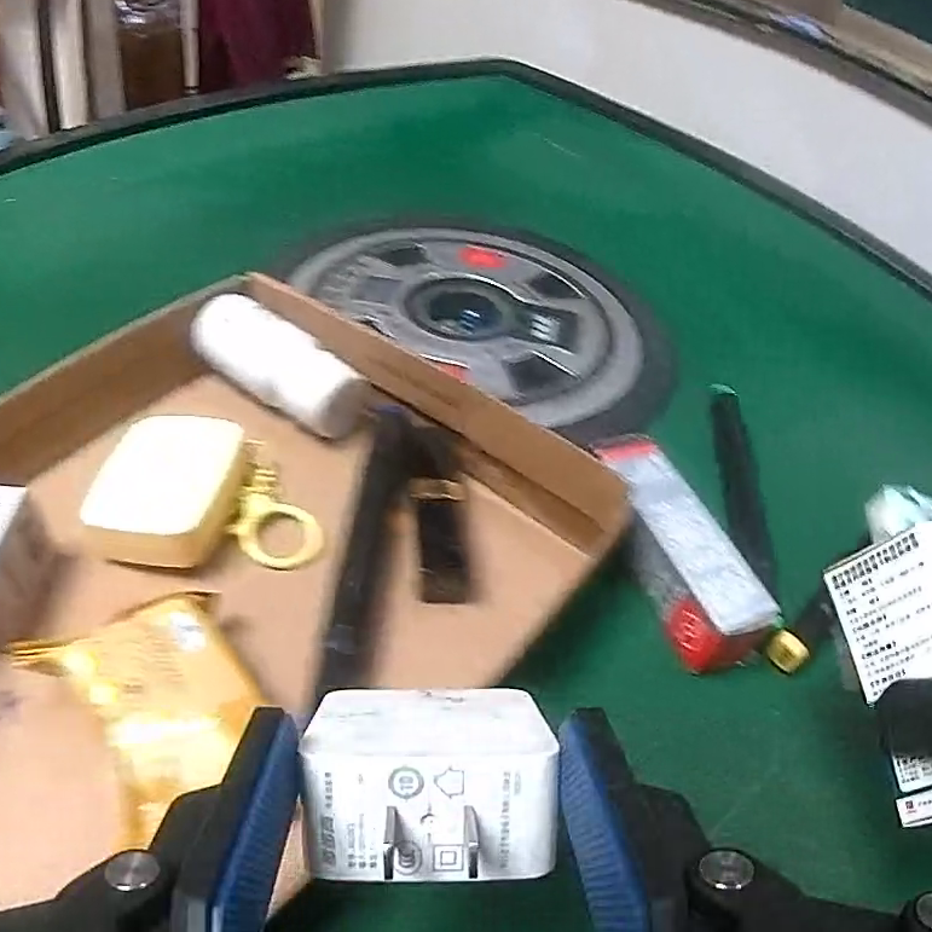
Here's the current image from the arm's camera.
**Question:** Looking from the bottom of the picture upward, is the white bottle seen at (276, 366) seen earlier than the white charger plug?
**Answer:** no

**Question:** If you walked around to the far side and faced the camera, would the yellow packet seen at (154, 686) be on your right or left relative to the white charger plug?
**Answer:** right

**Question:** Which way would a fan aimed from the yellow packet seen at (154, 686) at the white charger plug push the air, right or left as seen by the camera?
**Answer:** right

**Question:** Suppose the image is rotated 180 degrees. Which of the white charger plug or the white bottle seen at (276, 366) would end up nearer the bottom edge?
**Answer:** the white bottle

